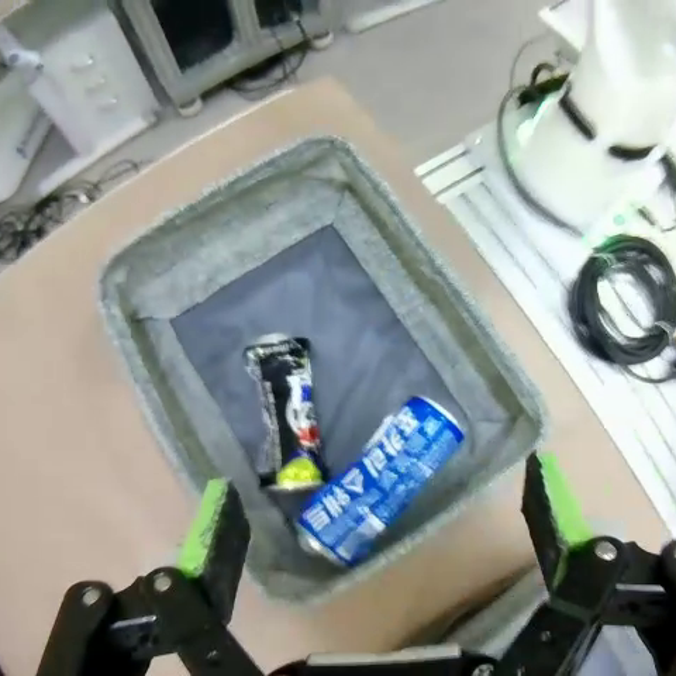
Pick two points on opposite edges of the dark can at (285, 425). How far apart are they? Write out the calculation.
Actual size ≈ 11.2 cm
Endpoints: (276, 333), (292, 490)
Size in the image = √((292 − 276)² + (490 − 333)²) = 158 px
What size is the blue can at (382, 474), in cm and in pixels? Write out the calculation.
Actual size ≈ 12.8 cm
Endpoints: (317, 552), (440, 407)
Size in the image = √((440 − 317)² + (552 − 407)²) = 190 px
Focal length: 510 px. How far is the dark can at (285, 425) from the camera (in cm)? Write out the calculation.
Depth = focal length × actual size / size in the image = 510 × 11.2 / 158 = 36.2 cm
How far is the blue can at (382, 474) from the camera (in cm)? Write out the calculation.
Depth = focal length × actual size / size in the image = 510 × 12.8 / 190 = 34.4 cm
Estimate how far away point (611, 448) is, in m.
0.391
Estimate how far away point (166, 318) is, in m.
0.403
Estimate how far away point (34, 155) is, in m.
1.470
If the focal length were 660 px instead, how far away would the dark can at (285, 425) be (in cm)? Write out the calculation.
Depth = focal length × actual size / size in the image = 660 × 11.2 / 158 = 46.8 cm
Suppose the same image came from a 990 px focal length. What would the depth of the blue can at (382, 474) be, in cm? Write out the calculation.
Depth = focal length × actual size / size in the image = 990 × 12.8 / 190 = 66.7 cm
